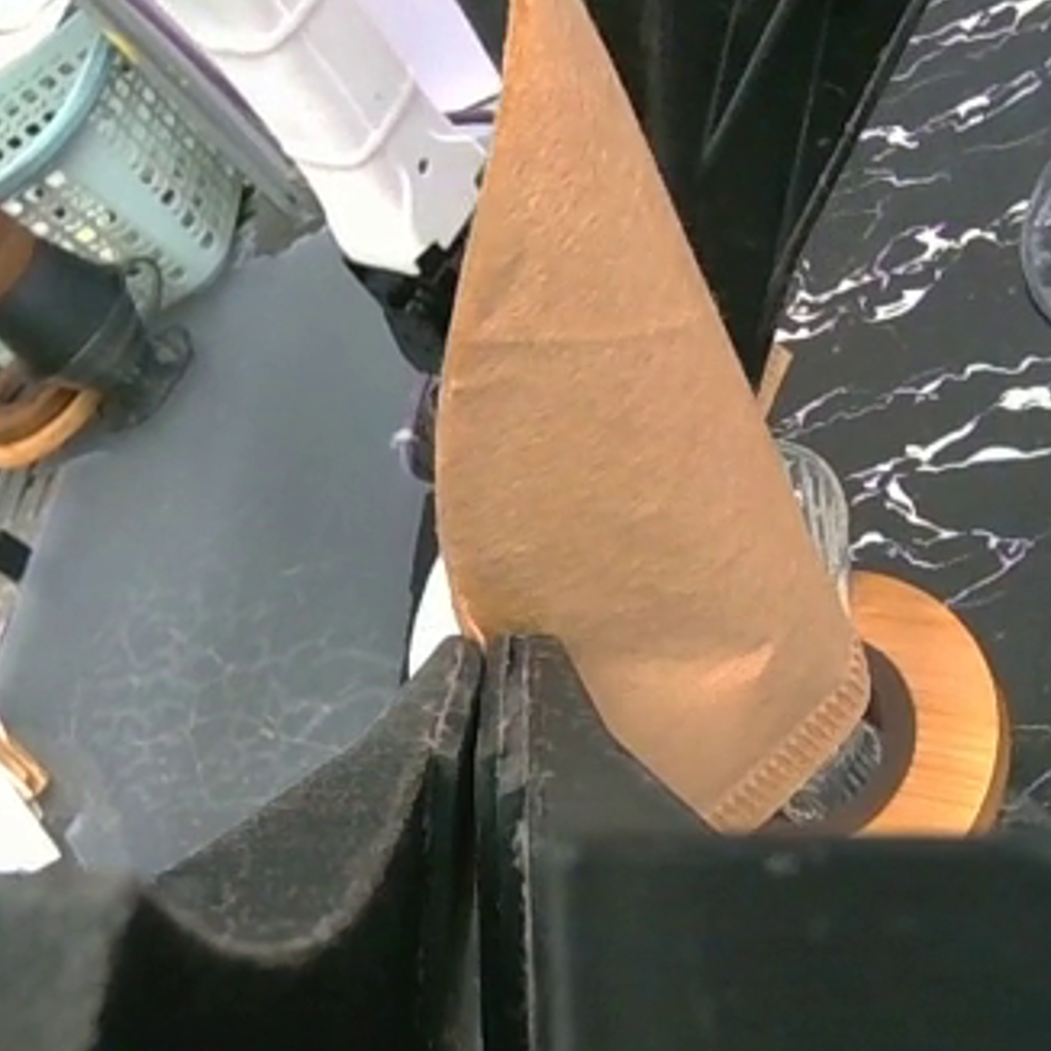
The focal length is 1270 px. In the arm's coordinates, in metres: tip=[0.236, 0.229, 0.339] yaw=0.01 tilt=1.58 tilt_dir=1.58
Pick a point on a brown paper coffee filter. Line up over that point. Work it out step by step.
Brown paper coffee filter: pixel (623, 527)
Going straight down, the gripper lands at: (488, 651)
Error right in the picture: about 0.019 m
Error up in the picture: about 0.010 m
Picture right, in the arm's axes = (cos(yaw), sin(yaw)) = (cos(0.01), sin(0.01)) = (1.000, 0.010)
Picture up, in the arm's axes = (-sin(yaw), cos(yaw)) = (-0.010, 1.000)
Move = error right * picture right + error up * picture up = 0.019 * (1.000, 0.010) + 0.010 * (-0.010, 1.000) = (0.019, 0.010) m
Goal = tip + move = (0.236, 0.229) + (0.019, 0.010) = (0.255, 0.239) m
Length of the move = sqrt(0.019^2 + 0.010^2) = 0.021 m
Lined up already (within 0.02 m)? 0.021 >= 0.02, so no
